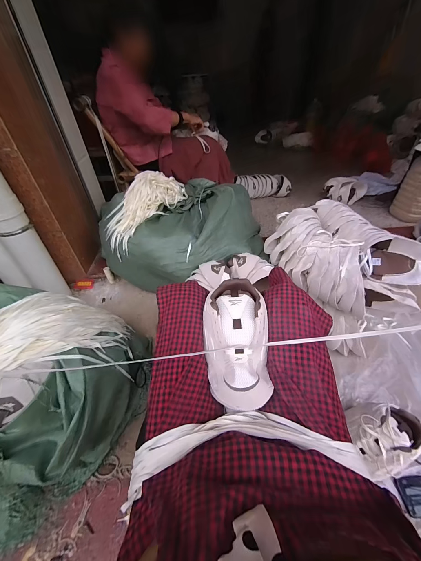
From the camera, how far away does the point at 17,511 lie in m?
0.554

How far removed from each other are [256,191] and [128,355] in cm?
128.8

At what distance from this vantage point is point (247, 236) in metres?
0.955

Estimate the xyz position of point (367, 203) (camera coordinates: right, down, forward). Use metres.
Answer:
(0.960, -0.470, 1.438)

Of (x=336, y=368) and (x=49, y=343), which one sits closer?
(x=49, y=343)

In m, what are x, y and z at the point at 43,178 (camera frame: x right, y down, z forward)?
(-0.604, -0.369, 0.853)

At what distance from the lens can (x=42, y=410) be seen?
484 millimetres

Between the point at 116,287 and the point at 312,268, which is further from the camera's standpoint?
the point at 116,287

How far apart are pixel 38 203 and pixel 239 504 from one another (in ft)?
3.423

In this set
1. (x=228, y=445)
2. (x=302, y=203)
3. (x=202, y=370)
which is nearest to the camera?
(x=228, y=445)

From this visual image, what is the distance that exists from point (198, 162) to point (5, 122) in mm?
779

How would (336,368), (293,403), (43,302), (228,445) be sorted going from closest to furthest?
(228,445)
(293,403)
(43,302)
(336,368)

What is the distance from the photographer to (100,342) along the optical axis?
63.6cm

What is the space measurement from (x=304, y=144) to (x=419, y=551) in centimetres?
253.1

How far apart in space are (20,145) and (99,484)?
3.434ft

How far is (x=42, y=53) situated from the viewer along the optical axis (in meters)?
0.885

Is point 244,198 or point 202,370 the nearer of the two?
point 202,370

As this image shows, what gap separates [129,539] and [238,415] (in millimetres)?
199

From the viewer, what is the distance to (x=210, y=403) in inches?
16.56

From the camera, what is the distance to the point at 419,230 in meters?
1.104

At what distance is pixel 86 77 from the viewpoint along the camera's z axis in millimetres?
1545

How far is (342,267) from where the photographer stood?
74.4cm

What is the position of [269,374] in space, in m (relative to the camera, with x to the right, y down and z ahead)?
(0.108, 0.174, 0.433)
